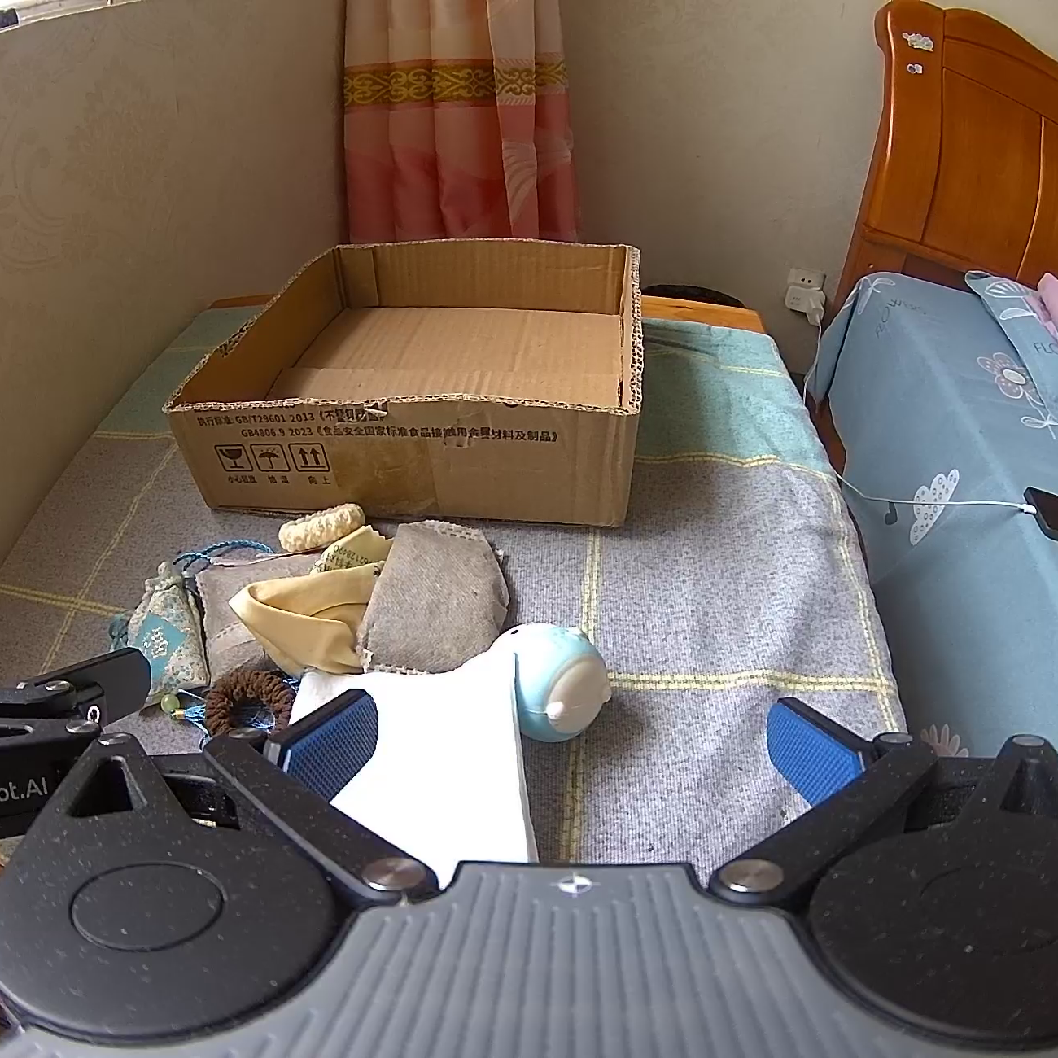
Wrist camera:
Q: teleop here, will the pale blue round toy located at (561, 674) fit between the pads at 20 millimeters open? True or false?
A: false
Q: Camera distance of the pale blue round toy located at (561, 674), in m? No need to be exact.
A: 0.22 meters
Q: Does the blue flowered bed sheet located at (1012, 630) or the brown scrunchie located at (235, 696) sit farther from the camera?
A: the blue flowered bed sheet
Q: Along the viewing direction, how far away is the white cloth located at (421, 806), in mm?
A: 211 millimeters
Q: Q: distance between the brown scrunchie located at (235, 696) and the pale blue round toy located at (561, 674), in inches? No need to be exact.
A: 6 inches
